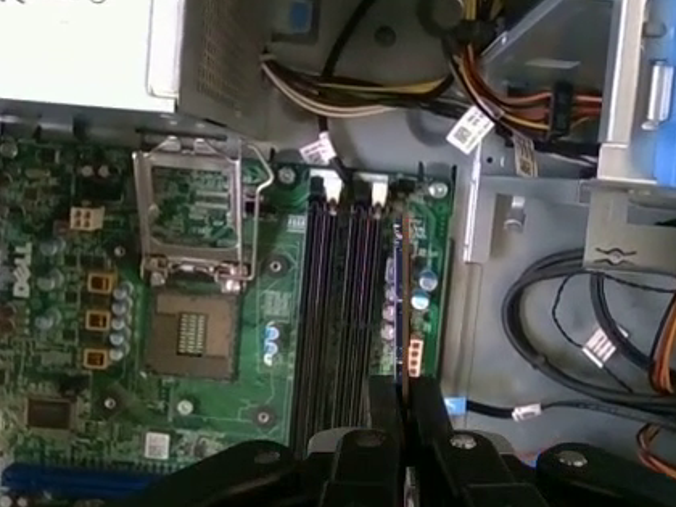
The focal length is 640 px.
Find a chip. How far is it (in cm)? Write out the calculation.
Location: (47, 412)
Opposite edges: (26, 413), (71, 413)
Apparent span = 71 - 26 = 45 px
True span ~ 2.2 cm
Distance from the camera = focal length * true span / apparent span = 640 * 2.2 / 45 = 31.3 cm
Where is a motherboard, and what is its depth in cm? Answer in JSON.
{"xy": [181, 303], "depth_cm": 30.3}
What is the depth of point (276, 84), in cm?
28.7
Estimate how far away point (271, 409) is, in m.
0.311
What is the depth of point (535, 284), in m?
0.321
